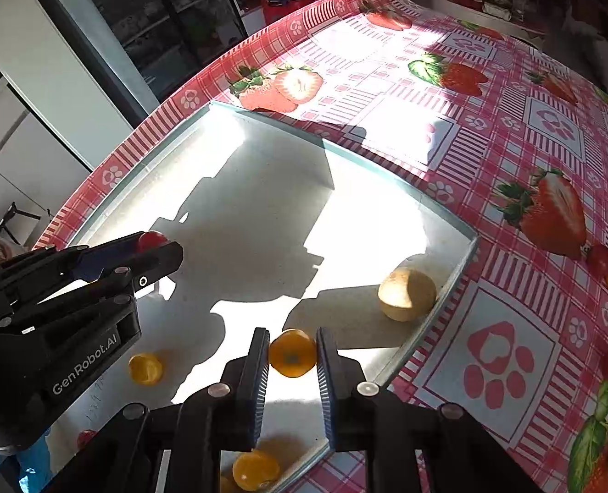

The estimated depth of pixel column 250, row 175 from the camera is 18.6 cm.
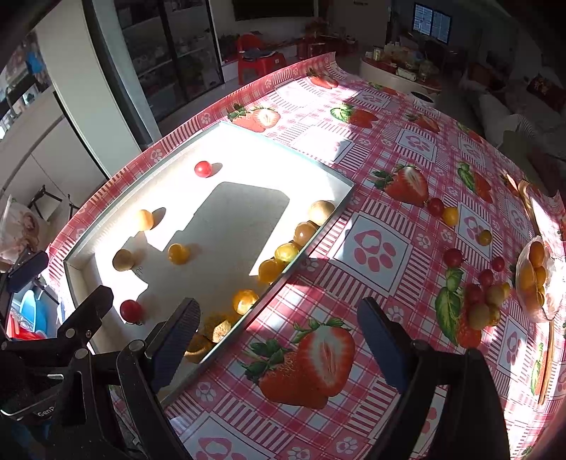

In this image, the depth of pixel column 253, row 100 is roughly 31.9 cm.
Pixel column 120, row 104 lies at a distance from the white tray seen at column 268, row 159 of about 123.1 cm.
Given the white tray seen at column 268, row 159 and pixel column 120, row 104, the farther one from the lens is pixel column 120, row 104.
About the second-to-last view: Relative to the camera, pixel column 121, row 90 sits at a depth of 89.2 cm.
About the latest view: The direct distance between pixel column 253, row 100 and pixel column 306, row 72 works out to 18.2 cm.
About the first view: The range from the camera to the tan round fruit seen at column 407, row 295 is 11.5 cm.
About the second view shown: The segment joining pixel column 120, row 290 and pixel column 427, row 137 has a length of 51.4 cm.
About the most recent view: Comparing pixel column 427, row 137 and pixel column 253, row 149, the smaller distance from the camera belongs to pixel column 253, row 149.
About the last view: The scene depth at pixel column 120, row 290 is 18.2 cm.
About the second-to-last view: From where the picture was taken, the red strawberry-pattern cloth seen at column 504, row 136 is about 17.3 cm away.
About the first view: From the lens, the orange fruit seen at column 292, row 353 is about 10.2 cm away.
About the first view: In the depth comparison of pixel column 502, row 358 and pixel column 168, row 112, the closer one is pixel column 502, row 358.
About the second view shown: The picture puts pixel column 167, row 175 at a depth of 24.7 cm.
